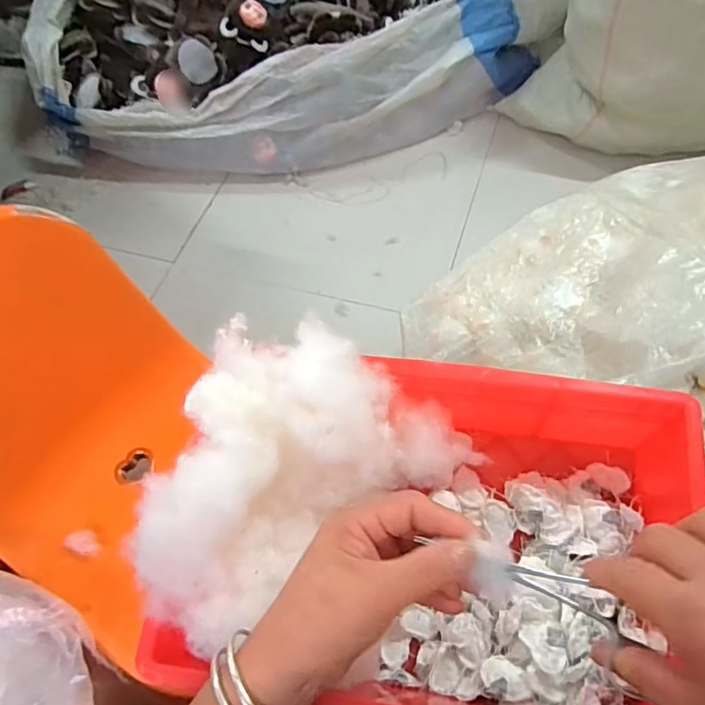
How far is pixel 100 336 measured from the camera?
0.647 m

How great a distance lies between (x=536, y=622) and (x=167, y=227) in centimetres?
130.6

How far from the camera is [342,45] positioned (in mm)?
1283

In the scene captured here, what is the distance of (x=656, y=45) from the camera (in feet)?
3.675

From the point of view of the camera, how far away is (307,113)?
1312mm

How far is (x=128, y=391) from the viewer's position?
67.6cm

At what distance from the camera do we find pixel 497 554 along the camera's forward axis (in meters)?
0.291

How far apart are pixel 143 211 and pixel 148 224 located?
0.032m

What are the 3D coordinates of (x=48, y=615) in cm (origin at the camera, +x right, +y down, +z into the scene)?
(-30.2, 26.4, 55.8)

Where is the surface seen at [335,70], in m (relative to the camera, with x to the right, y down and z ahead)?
(-0.033, -0.601, 1.267)

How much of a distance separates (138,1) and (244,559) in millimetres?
1513

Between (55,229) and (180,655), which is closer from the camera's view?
(180,655)

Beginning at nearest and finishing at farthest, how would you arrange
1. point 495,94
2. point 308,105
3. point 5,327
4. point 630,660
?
1. point 630,660
2. point 5,327
3. point 308,105
4. point 495,94

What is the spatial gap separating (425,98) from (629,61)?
42.9cm

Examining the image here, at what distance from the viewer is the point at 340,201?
4.419ft

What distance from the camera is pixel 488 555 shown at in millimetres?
289

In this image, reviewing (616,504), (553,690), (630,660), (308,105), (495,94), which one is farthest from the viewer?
(495,94)

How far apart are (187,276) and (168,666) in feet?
3.197

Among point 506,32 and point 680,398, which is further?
point 506,32

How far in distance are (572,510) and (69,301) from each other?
537 mm

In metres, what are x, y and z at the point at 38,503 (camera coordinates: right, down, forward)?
(-0.338, 0.166, 0.615)

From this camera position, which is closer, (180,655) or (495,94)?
(180,655)

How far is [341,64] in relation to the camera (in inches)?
49.81
